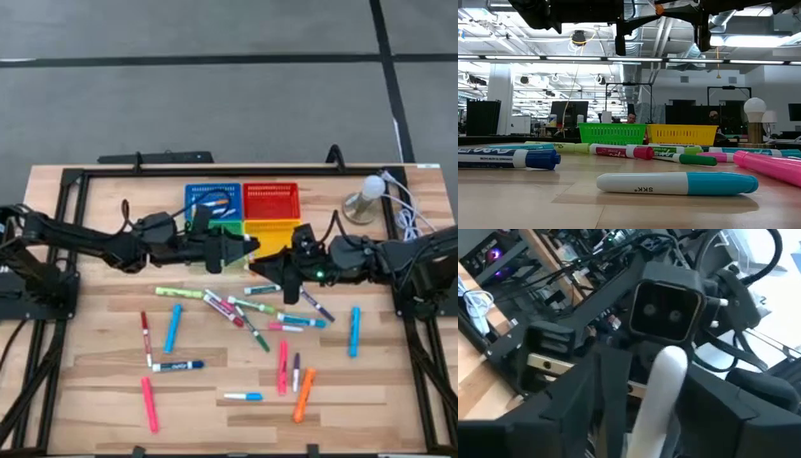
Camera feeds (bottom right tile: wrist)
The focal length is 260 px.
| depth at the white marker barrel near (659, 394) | 8.4 cm |
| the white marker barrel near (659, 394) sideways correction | Right: 0.6 cm |
